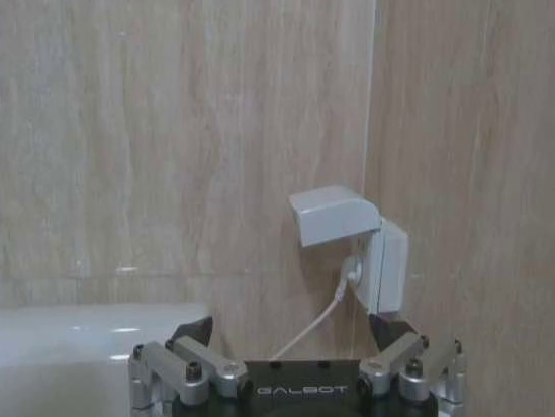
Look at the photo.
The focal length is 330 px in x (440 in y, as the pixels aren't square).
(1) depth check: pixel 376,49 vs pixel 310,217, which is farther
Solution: pixel 376,49
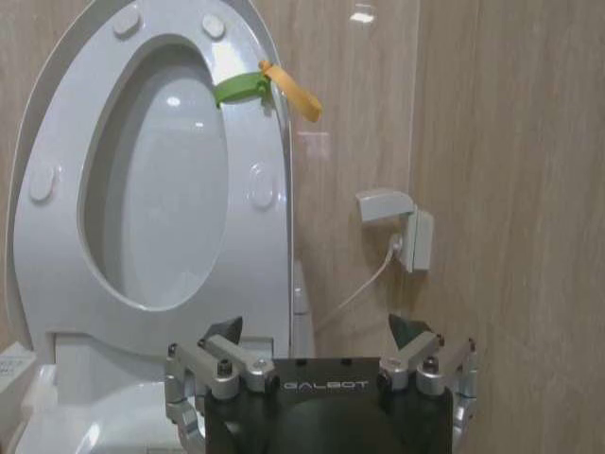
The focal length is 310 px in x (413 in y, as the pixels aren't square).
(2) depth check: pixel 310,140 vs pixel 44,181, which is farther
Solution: pixel 310,140
